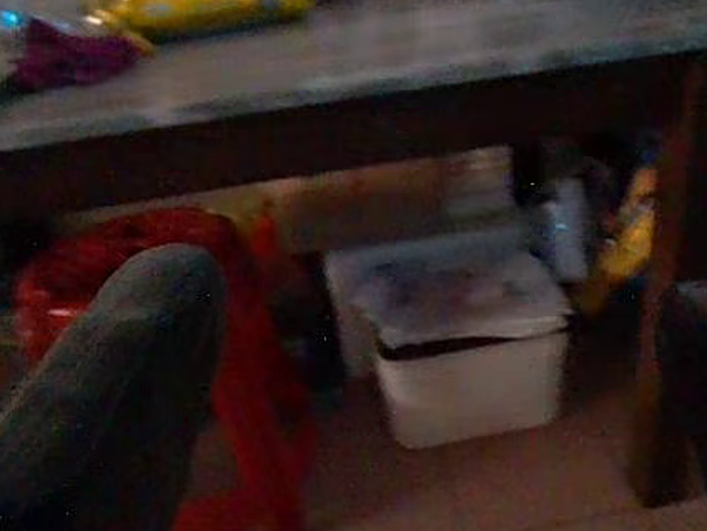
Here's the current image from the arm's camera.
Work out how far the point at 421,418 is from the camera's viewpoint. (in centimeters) Roughly 108.6 centimeters.
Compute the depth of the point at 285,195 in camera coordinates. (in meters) 1.120 meters or so.
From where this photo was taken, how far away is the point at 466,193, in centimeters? It's about 119.4 centimeters away.
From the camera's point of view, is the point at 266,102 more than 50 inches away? no
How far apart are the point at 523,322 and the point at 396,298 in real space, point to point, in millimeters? Close to 202 millimeters.
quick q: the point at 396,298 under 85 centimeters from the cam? no
